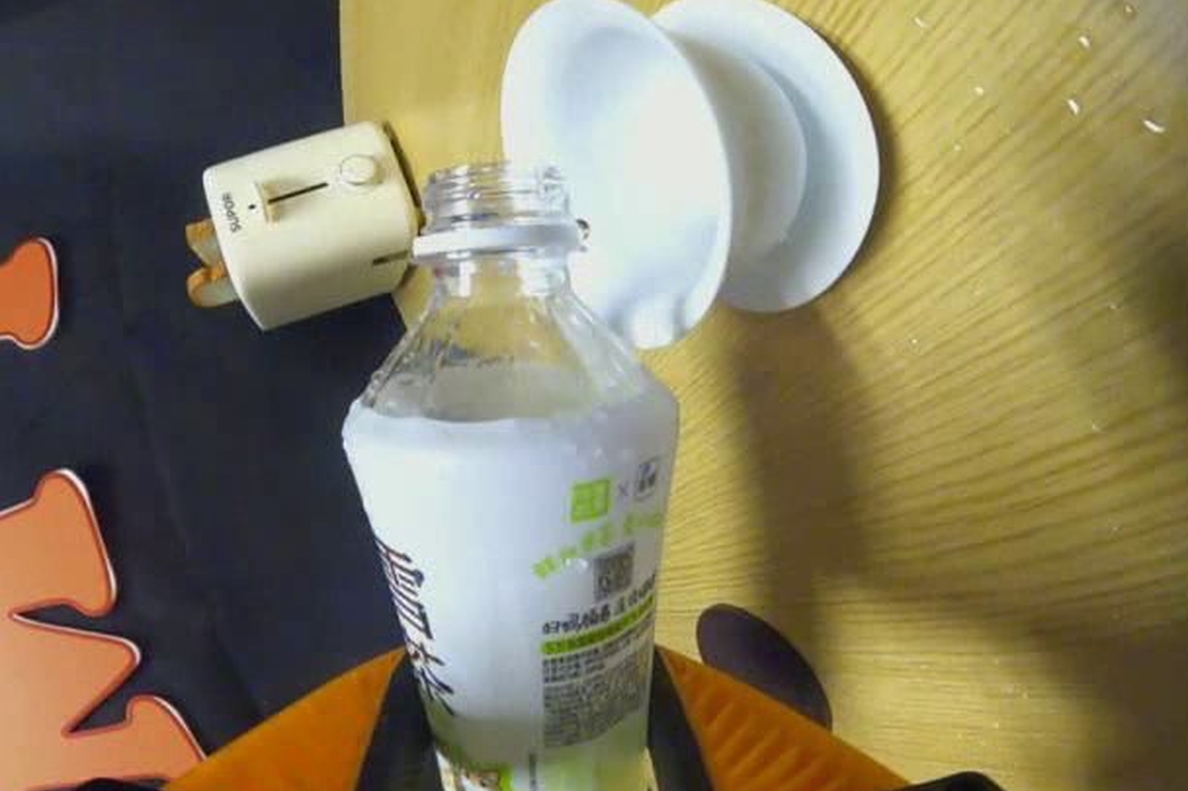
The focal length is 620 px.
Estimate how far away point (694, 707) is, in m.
0.108
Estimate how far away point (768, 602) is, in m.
0.269
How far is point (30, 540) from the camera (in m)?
0.489
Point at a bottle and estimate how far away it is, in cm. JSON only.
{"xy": [507, 438], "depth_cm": 8.7}
